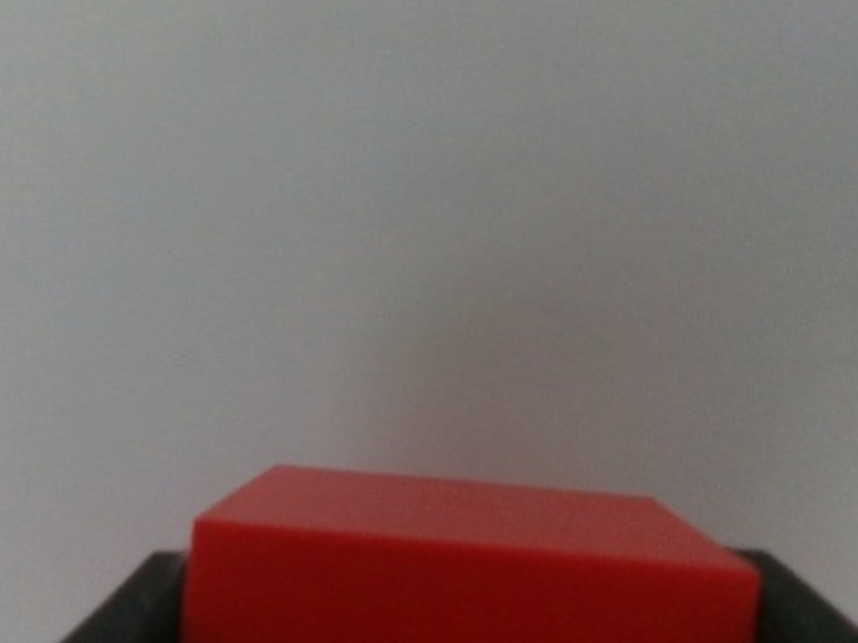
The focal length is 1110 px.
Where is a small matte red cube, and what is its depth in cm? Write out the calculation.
Position in the image: (466, 631)
Edge pixels: (184, 624), (752, 624)
Size in pixels = 752 - 184 = 568 px
Real size ≈ 5.2 cm
Distance = focal length × real size / size in pixels = 1110 × 5.2 / 568 = 10.2 cm
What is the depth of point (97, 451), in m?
0.169
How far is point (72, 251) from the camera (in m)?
0.172
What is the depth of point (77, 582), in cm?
16.8
